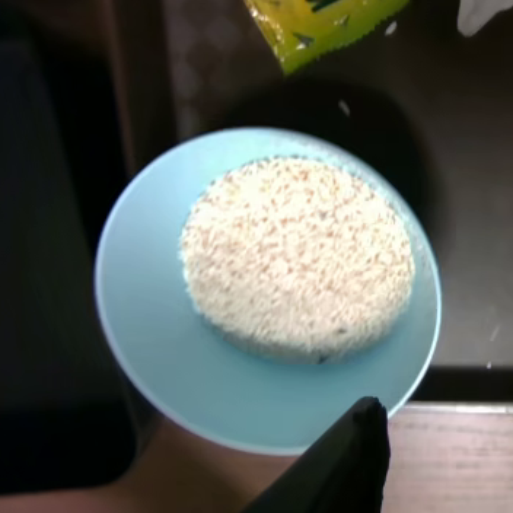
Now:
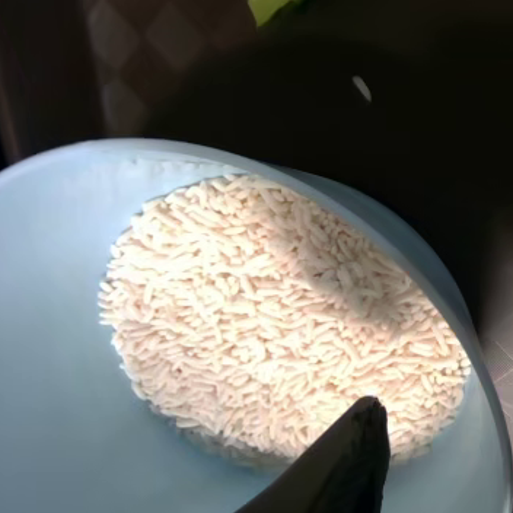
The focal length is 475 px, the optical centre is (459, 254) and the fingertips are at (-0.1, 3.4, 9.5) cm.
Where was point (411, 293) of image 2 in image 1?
[379, 222]
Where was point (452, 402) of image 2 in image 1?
[405, 294]
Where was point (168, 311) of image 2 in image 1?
[224, 246]
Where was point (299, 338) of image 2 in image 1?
[310, 256]
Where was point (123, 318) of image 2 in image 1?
[192, 254]
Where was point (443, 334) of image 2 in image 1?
[398, 248]
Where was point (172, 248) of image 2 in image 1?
[231, 204]
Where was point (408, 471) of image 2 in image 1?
[380, 346]
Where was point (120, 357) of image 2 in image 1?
[187, 283]
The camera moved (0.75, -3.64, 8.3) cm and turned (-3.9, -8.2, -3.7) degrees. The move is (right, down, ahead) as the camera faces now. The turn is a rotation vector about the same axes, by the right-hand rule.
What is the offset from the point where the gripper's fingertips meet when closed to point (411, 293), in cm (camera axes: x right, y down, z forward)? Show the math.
In image 1: (379, 222)
Lens distortion: small
With the camera's turn undone = (379, 222) rotated by (3.9, 8.2, 3.7) degrees = (451, 187)
Disparity in y = 187 - 293 = -106 px
Pixels from centre = 187 - 254 = -67 px
Depth = (focal length · move down - pixels from centre · move ahead) / disparity = (475 · (-3.64) - (-67) · 8.3) / (-106) = (-1729 - (-556.1)) / (-106) = -1172.9 / (-106) = 11.1 cm
Right of the camera = (x - centre x) · depth / focal length = (411 - 459) · 11.1 / 475 = -1.1 cm
Down from the camera = (y - centre y) · depth / focal length = (293 - 254) · 11.1 / 475 = 0.9 cm
Offset = (right, down, depth) - fingertips = (-1.1, 0.9, 11.1) - (-0.1, 3.4, 9.5) = (-1.0, -2.5, 1.6) cm
Would closing now pinch that exact spot? no
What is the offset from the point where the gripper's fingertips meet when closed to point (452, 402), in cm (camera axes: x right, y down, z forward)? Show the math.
In image 1: (405, 294)
Lens distortion: small
With the camera's turn undone = (405, 294) rotated by (3.9, 8.2, 3.7) degrees = (472, 260)
Disparity in y = 260 - 402 = -142 px
Pixels from centre = 260 - 254 = 6 px
Depth = (focal length · move down - pixels from centre · move ahead) / disparity = (475 · (-3.64) - 6 · 8.3) / (-142) = (-1729 - 49.8) / (-142) = -1778.8 / (-142) = 12.5 cm
Right of the camera = (x - centre x) · depth / focal length = (452 - 459) · 12.5 / 475 = -0.2 cm
Down from the camera = (y - centre y) · depth / focal length = (402 - 254) · 12.5 / 475 = 3.9 cm
Offset = (right, down, depth) - fingertips = (-0.2, 3.9, 12.5) - (-0.1, 3.4, 9.5) = (-0.1, 0.5, 3.0) cm
Would closing now pinch that exact spot? no
